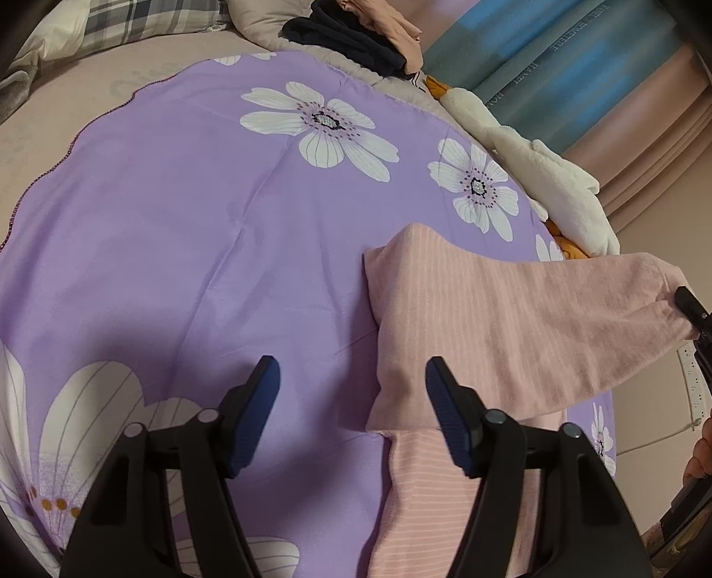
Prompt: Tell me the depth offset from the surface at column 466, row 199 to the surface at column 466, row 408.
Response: -37.4 cm

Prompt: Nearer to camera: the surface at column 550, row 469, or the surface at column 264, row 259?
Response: The surface at column 550, row 469

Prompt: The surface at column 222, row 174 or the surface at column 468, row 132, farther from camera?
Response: The surface at column 468, row 132

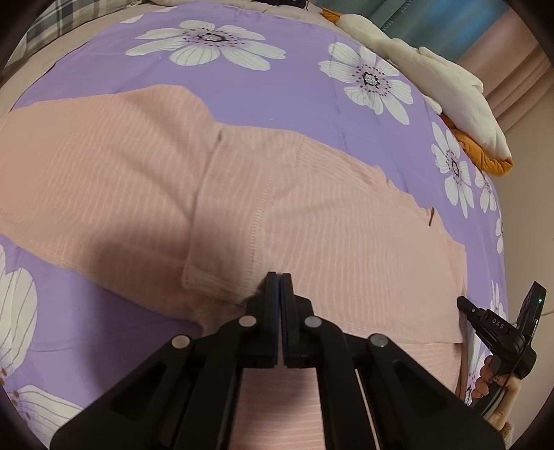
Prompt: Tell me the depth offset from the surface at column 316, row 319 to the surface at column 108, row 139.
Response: 2.1 cm

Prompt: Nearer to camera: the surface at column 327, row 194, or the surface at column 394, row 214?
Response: The surface at column 327, row 194

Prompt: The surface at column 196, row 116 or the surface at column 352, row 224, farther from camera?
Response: The surface at column 352, row 224

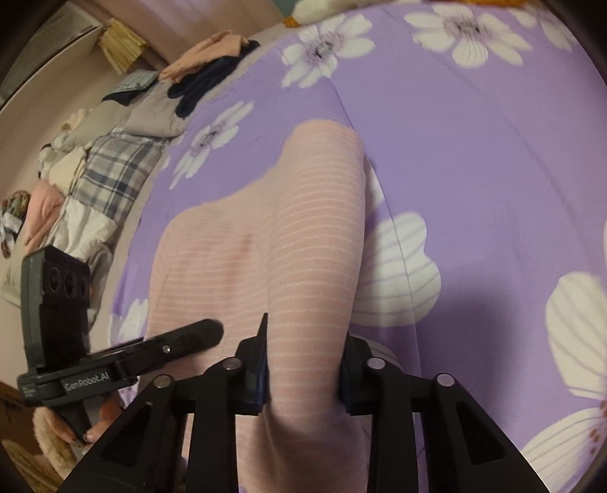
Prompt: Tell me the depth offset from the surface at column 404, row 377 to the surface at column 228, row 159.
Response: 26.0 cm

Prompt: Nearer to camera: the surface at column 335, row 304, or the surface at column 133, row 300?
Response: The surface at column 335, row 304

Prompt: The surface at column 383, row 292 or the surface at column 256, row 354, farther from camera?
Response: The surface at column 383, row 292

